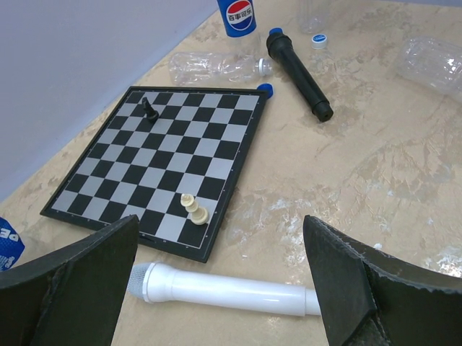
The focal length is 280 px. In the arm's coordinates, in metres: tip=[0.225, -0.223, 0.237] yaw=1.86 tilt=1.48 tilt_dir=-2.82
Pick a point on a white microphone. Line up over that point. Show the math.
White microphone: pixel (156, 282)
Going straight down, the gripper lands at: (273, 301)
Offset right in the picture ≈ -0.133 m
Offset up in the picture ≈ 0.024 m
Picture right, in the arm's axes = (cos(yaw), sin(yaw)) = (cos(1.86), sin(1.86)) = (-0.285, 0.958)
Picture up, in the arm's axes = (-sin(yaw), cos(yaw)) = (-0.958, -0.285)
Move = offset right · picture right + offset up · picture up = -0.133 · (-0.285, 0.958) + 0.024 · (-0.958, -0.285) = (0.015, -0.134) m
New position = tip + move = (0.225, -0.223) + (0.015, -0.134) = (0.240, -0.357) m
Length of the move = √(0.015² + (-0.134)²) = 0.135 m
Lined up to begin with (within 0.02 m)? 0.135 ≥ 0.02, so no
